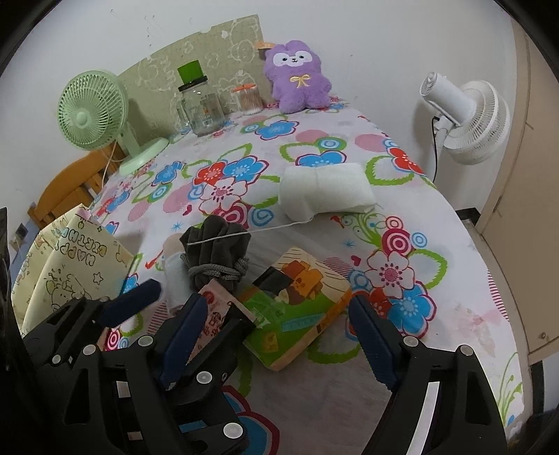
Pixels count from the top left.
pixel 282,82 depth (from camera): 15.1 inches
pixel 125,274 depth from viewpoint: 8.1 inches
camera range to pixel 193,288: 6.2 inches
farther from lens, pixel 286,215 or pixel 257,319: pixel 286,215
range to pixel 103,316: 3.8 inches
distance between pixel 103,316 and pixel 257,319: 4.0 inches
